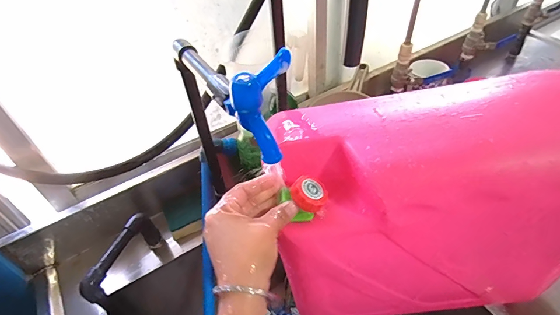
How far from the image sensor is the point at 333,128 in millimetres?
371

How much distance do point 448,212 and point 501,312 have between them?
1.081 ft

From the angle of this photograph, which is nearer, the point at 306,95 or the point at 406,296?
the point at 406,296

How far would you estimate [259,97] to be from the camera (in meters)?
0.310

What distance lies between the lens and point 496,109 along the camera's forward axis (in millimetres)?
345

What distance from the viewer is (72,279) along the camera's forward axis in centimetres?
62.4

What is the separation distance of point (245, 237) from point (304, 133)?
139 mm

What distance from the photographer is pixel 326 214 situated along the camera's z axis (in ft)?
1.176

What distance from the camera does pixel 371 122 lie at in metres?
0.365

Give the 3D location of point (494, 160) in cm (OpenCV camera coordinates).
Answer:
(20.2, 0.2, 31.6)

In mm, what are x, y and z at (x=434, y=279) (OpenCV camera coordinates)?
(189, 148, 409)

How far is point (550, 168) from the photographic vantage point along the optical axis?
312 millimetres

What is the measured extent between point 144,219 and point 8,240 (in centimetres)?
21.2

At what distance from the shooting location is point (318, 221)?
356 millimetres

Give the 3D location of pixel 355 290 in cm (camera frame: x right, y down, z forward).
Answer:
(9.4, 16.5, 41.7)

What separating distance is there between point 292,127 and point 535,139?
0.240 meters

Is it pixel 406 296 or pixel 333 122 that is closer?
pixel 333 122

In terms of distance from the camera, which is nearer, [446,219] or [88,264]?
[446,219]

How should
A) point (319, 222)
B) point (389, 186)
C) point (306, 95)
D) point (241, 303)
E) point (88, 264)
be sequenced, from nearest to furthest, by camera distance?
1. point (241, 303)
2. point (389, 186)
3. point (319, 222)
4. point (88, 264)
5. point (306, 95)

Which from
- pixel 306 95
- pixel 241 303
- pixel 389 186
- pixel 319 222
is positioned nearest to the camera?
pixel 241 303

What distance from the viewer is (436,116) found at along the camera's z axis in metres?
0.352

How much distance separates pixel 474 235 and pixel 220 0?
1.932 feet

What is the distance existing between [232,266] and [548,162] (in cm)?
30.6
